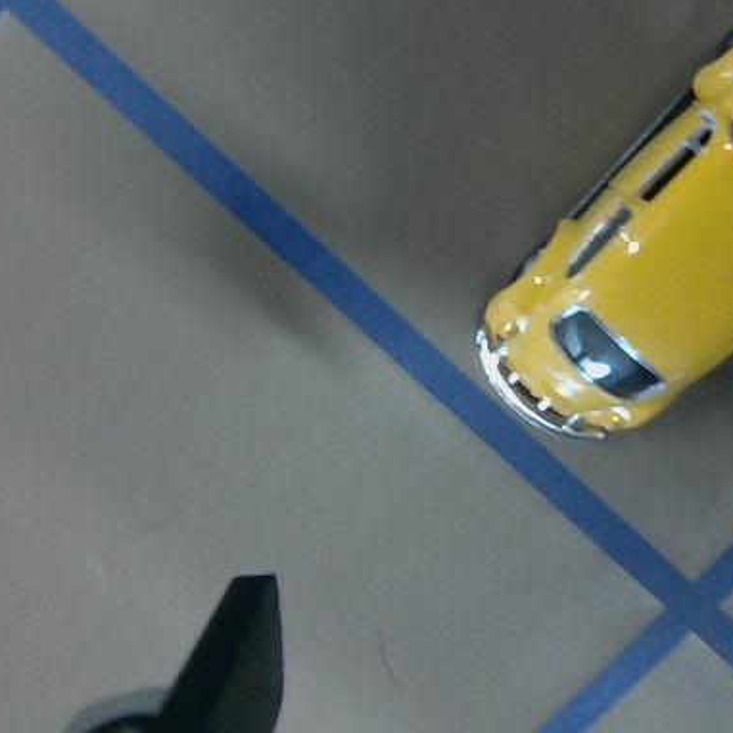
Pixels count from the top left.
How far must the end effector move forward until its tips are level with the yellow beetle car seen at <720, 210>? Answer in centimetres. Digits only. 3.7
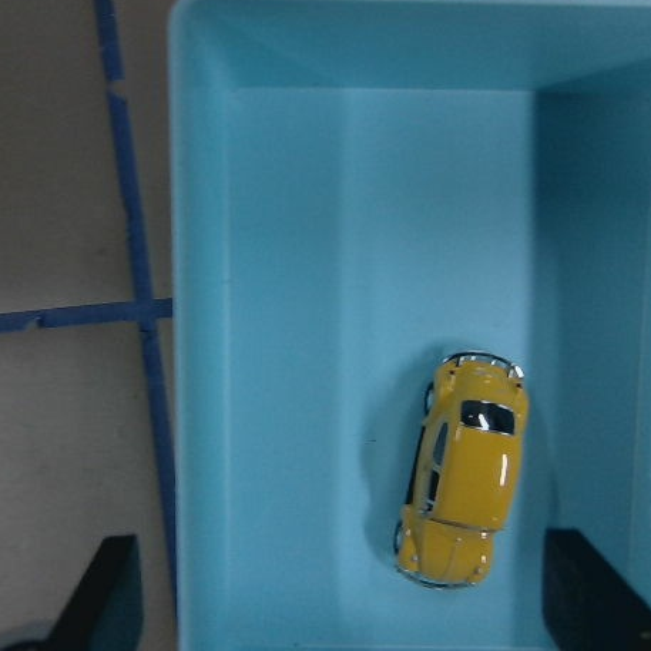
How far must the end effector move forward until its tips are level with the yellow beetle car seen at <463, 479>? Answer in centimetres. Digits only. 15.0
